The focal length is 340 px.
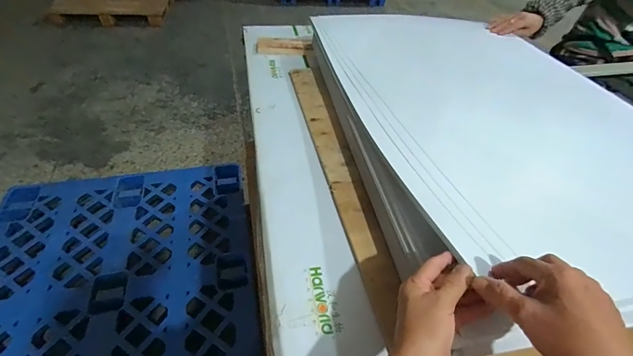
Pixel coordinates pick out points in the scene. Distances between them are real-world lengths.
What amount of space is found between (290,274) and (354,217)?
0.145 metres

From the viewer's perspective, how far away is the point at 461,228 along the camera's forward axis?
0.428 metres

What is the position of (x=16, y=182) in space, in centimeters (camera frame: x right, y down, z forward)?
(-132.2, 2.0, 148.4)

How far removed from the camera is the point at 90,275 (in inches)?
46.62

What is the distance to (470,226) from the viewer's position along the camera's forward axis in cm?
44.1

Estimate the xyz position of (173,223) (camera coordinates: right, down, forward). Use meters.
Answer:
(-0.580, 0.184, 1.363)

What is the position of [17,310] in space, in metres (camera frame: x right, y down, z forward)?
(-0.947, 0.421, 1.070)

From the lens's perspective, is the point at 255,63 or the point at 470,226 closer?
the point at 470,226

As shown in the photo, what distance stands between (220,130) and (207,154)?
17.9cm

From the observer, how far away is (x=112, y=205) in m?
1.402

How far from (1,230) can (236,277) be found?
2.958 feet

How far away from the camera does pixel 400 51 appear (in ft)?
2.768

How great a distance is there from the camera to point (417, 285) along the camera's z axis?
0.347 meters

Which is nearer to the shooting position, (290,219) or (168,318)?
(290,219)

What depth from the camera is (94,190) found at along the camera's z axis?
143.2 centimetres

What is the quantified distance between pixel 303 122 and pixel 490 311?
0.510 metres

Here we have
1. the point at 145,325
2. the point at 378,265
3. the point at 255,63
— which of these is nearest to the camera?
the point at 378,265

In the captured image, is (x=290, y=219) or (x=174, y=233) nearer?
(x=290, y=219)

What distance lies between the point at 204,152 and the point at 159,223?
1.807 feet

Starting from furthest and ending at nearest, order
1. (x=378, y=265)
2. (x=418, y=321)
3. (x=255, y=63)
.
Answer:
1. (x=255, y=63)
2. (x=378, y=265)
3. (x=418, y=321)

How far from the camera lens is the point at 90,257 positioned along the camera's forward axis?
1231 millimetres

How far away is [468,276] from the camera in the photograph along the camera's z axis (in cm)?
34.6

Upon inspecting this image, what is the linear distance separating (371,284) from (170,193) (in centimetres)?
120.5
